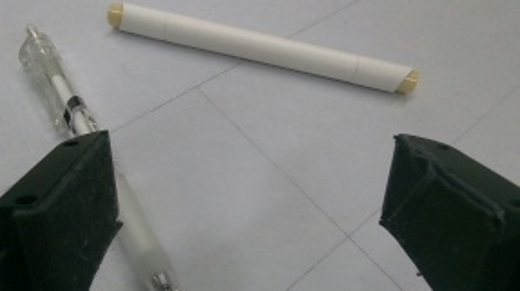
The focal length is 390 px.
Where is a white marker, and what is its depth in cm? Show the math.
Position in the image: (261, 47)
Endpoints: (107, 13), (416, 83)
Size in pixels = √((416 - 107)² + (83 - 13)²) = 317 px
True size ≈ 14.6 cm
Distance from the camera = focal length · true size / size in pixels = 390 · 14.6 / 317 = 18.0 cm
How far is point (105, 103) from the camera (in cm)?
16.7
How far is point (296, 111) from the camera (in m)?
0.17
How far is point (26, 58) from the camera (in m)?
0.17
